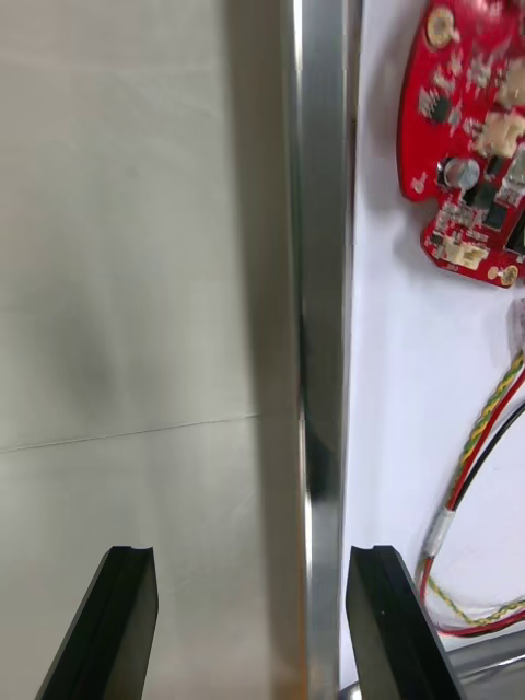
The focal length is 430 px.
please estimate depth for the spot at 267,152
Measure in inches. approx. 4.2in
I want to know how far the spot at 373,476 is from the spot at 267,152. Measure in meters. approx. 0.116m
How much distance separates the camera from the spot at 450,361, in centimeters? approx. 14.5cm
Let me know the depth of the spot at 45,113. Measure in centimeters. approx. 9.5cm
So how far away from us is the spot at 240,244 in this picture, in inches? approx. 4.5in
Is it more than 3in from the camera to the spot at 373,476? yes
